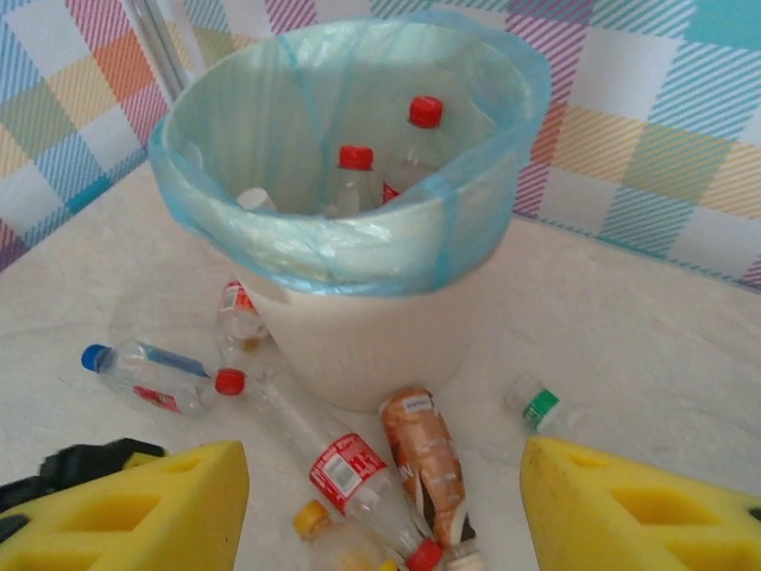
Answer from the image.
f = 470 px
(1) Teleop question: on the wrist feed, do I drive up or down to aim at the red cap at (x=426, y=110)?
Solution: up
(2) how far do the fingers have to go forward to get to the red cap at (x=426, y=110)
Use cm. Just the number.
Solution: 37.5
(3) Is the red cap at (x=426, y=110) found on the right side of the jaws from the camera's view? True or false?
Solution: True
